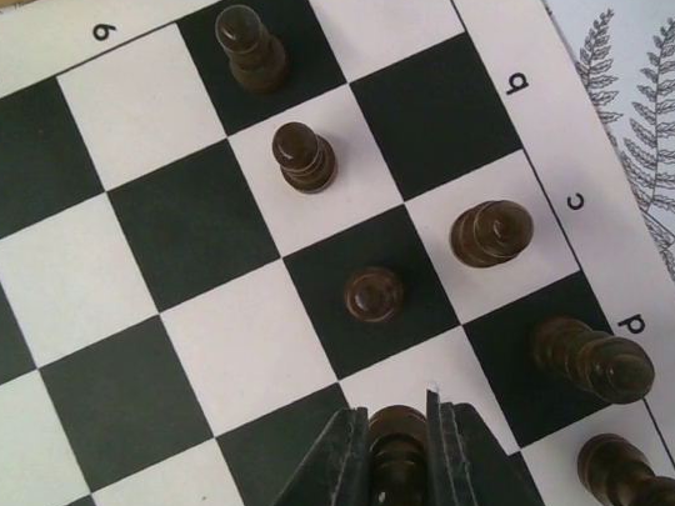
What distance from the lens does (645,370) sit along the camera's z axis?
0.310 ft

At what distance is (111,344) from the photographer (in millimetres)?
155

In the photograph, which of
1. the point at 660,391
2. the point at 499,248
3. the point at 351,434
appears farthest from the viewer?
the point at 660,391

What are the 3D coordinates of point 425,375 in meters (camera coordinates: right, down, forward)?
(0.024, 0.033, 0.145)

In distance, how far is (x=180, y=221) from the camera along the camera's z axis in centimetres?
15.4

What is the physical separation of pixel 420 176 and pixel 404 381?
56mm

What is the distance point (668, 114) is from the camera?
0.142 metres

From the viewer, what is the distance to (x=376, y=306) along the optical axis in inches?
4.81

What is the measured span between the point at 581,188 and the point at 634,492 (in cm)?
7.8

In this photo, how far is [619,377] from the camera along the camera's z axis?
0.094 metres

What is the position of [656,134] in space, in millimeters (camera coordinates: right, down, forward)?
(90, -34, 142)

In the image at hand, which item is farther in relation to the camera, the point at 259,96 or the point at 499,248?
the point at 259,96

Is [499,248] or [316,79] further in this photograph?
[316,79]

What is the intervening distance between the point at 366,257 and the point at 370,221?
0.033 feet

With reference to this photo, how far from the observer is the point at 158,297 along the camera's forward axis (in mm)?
154

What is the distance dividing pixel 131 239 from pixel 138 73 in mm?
47

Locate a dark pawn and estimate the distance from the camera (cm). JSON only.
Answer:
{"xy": [399, 462], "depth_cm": 7.4}

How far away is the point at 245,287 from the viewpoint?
151 mm
